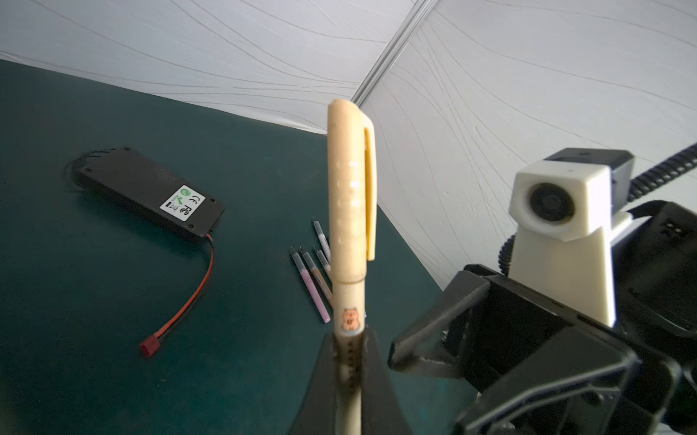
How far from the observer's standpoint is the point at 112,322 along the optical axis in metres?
0.22

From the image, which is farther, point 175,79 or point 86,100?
point 175,79

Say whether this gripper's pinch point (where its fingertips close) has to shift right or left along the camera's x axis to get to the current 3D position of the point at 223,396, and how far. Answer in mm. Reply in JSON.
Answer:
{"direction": "left", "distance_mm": 118}

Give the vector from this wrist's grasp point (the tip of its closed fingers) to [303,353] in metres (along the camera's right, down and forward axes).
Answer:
(-0.051, 0.123, 0.220)

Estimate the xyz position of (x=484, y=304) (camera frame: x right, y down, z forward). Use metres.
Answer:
(0.090, 0.057, 0.156)

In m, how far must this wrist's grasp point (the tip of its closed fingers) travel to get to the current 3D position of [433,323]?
0.06

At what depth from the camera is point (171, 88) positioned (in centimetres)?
46.0

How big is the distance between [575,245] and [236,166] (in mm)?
467

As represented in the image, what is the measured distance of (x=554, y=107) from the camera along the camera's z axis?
52.2 centimetres

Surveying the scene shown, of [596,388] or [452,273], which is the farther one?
[452,273]

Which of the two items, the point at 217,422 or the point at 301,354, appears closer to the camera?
the point at 217,422

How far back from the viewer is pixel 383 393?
0.07 m

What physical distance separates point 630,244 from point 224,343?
1.171ft

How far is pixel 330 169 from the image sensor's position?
0.265ft

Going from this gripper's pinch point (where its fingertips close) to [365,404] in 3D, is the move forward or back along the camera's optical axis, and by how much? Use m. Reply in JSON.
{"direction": "back", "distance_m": 0.030}

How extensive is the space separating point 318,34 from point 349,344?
24.69 inches

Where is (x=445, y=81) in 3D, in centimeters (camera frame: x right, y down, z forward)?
(26.9, -31.5, 64.5)

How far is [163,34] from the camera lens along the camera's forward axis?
39.5 cm

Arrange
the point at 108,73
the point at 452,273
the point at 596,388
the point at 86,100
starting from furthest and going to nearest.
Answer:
the point at 452,273 > the point at 108,73 > the point at 86,100 > the point at 596,388

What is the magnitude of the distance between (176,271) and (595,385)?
35.0cm

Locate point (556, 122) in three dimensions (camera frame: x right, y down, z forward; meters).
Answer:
(0.454, -0.172, 0.520)

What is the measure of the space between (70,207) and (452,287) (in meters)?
0.38

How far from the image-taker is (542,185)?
0.12m

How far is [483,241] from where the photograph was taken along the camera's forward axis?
61.6 centimetres

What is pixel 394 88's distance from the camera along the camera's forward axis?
2.398 ft

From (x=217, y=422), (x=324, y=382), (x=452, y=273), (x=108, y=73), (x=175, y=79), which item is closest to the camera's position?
(x=324, y=382)

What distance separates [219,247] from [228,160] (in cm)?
18.5
